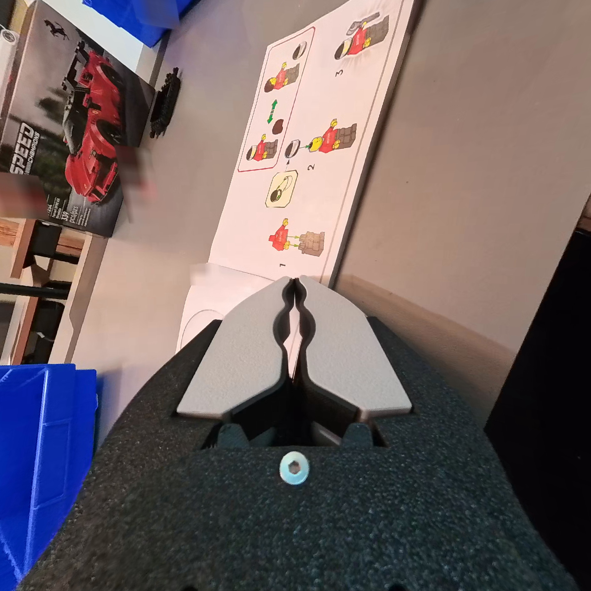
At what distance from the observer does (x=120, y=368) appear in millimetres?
308

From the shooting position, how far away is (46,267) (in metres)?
2.031

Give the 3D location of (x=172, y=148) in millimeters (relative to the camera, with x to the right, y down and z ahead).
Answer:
(-161, -192, 325)

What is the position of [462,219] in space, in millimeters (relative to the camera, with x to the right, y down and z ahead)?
(70, -32, 104)

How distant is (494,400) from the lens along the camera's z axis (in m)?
0.088

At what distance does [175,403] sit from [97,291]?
0.484 m

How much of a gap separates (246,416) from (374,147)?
0.145m

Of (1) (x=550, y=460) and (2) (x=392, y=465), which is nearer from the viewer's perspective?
(2) (x=392, y=465)

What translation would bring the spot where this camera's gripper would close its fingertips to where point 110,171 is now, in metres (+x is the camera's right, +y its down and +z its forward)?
(-0.302, -0.194, 0.261)

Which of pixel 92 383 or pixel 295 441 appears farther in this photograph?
pixel 92 383

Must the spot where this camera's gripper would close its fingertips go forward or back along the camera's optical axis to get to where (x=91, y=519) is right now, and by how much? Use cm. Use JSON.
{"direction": "back", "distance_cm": 9.8}

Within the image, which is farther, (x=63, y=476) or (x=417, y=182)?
(x=63, y=476)

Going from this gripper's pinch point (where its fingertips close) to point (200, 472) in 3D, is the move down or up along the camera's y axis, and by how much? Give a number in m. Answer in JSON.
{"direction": "down", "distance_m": 0.044}

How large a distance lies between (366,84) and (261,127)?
0.092 meters

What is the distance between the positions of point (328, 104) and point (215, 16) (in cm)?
29.8

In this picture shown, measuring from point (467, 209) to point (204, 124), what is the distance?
288 mm

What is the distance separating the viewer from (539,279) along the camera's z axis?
8.6 cm

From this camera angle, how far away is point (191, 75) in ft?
1.073

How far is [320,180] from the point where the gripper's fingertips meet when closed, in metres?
0.065

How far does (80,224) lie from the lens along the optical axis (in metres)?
0.400

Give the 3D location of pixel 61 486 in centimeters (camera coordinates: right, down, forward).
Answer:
(-24.9, 20.4, 26.4)

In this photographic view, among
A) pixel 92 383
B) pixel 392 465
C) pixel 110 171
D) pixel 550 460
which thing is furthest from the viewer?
pixel 110 171

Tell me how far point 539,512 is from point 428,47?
20.1 centimetres

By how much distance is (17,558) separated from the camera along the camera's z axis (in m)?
0.274

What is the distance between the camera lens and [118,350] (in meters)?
0.323

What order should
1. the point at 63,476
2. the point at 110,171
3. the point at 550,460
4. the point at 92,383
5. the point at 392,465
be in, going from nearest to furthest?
the point at 392,465 < the point at 550,460 < the point at 63,476 < the point at 92,383 < the point at 110,171

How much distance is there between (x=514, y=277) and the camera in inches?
3.57
